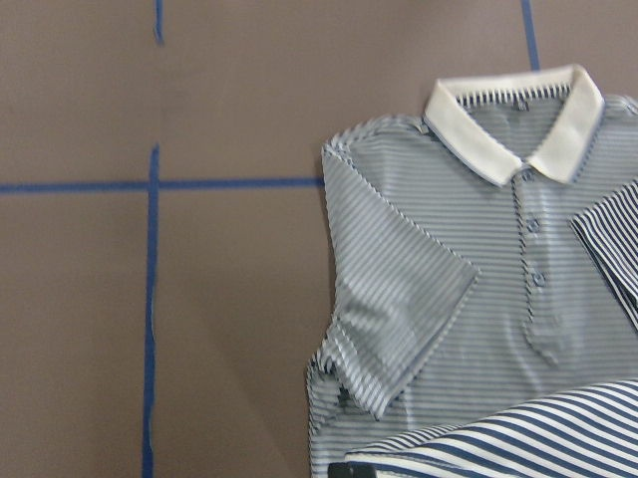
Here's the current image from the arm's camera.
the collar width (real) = 4 inches
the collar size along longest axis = 7 inches
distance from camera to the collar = 19 inches
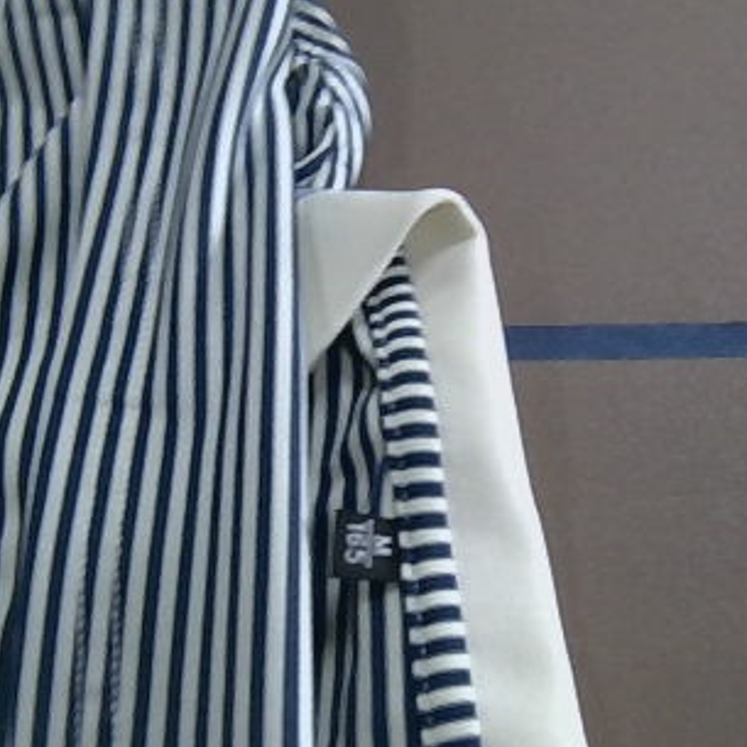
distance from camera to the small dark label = 9 inches
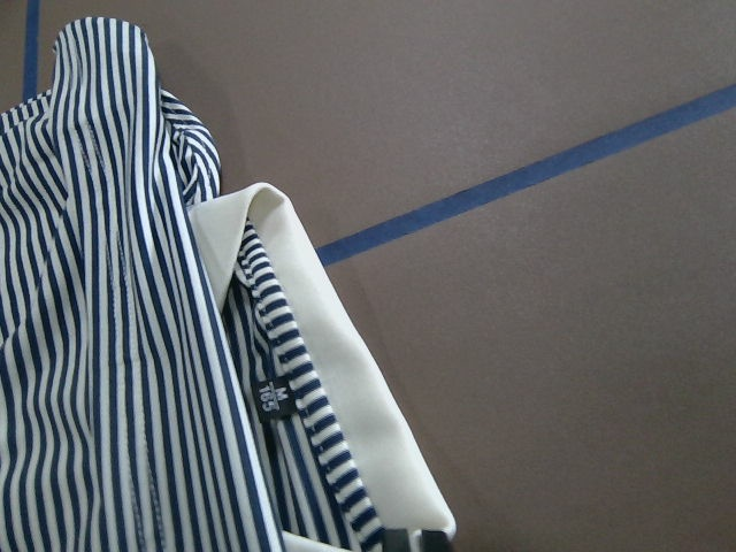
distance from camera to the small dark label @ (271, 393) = 7 inches
